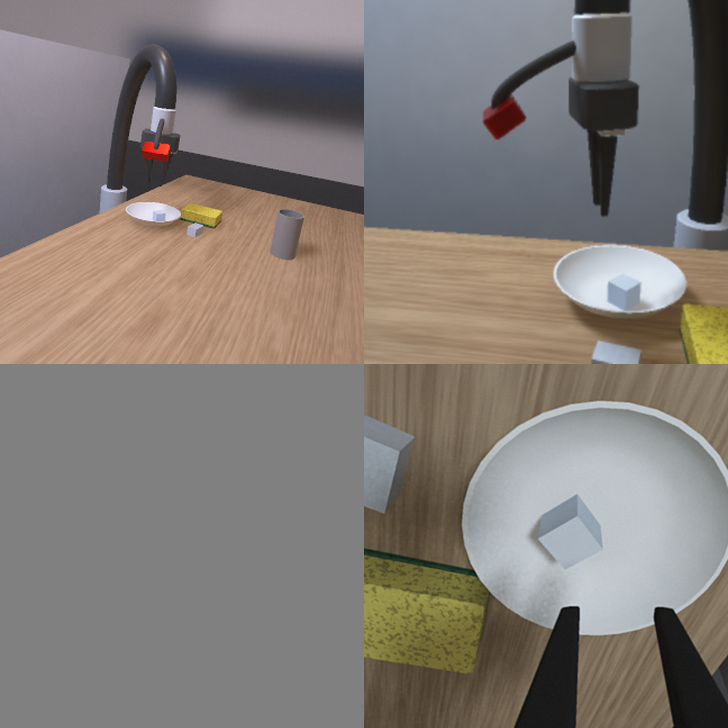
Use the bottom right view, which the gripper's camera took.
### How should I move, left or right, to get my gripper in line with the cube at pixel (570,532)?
Left

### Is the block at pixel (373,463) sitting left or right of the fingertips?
Left

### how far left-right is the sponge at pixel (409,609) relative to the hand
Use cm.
Left: 12.7 centimetres

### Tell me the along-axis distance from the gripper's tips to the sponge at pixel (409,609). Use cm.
8.1 centimetres

